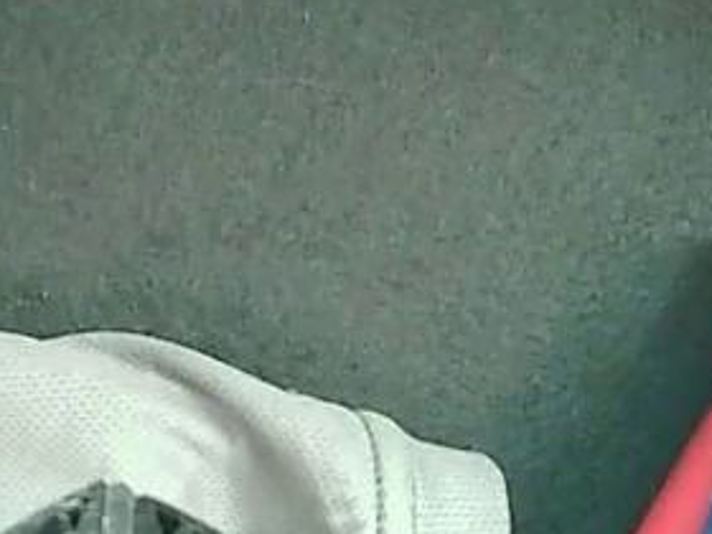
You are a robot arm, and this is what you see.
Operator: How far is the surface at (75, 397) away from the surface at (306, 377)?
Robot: 4.8cm
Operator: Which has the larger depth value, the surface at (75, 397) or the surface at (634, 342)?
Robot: The surface at (634, 342)
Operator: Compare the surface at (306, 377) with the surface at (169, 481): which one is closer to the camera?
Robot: The surface at (169, 481)
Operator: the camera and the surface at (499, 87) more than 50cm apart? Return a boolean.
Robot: False
